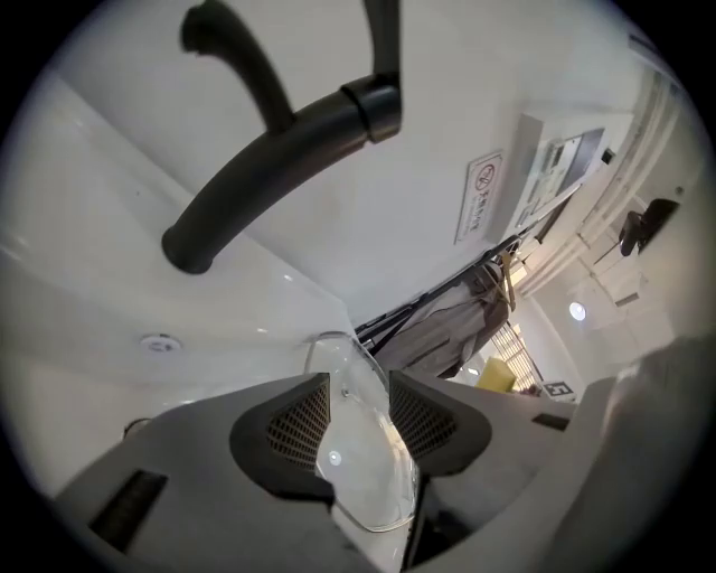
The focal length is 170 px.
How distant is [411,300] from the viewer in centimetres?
60.0

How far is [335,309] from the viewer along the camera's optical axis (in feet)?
1.114

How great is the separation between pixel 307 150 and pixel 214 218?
7.0 centimetres

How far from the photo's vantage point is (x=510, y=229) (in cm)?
45.0

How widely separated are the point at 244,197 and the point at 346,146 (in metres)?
0.065

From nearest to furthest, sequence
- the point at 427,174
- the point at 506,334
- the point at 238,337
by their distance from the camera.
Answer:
1. the point at 238,337
2. the point at 427,174
3. the point at 506,334

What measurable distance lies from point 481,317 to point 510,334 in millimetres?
4392

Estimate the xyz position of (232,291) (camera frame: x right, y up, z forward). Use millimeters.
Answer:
(-115, -3, 132)

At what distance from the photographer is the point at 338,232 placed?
0.819 feet

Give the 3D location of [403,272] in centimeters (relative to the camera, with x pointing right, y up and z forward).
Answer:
(11.9, 4.2, 44.8)

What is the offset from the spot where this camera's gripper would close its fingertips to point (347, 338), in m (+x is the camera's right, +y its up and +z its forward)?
(-0.031, -0.045, 0.211)

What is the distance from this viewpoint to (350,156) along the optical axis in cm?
16.8

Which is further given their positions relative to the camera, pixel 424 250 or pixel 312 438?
pixel 424 250

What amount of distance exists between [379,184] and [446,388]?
0.804 feet

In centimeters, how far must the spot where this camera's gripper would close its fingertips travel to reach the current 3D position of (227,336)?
11.4

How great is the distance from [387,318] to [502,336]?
15.497 feet

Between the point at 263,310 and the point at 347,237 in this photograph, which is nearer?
the point at 263,310

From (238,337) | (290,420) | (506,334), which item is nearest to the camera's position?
(290,420)

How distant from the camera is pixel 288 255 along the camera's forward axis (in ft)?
0.772

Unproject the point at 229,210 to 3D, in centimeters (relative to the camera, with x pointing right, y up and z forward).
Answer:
(-7.8, 4.6, 8.2)

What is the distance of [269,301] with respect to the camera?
175 mm

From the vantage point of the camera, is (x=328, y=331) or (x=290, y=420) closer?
(x=290, y=420)

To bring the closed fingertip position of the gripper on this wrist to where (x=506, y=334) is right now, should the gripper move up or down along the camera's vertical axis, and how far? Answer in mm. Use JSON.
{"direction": "down", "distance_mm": 1131}

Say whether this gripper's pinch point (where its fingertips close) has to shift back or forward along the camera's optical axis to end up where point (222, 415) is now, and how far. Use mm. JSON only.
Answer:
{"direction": "back", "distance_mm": 68}

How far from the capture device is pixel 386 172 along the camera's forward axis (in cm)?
20.6

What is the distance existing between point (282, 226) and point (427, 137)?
0.235 m

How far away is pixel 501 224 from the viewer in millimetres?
431
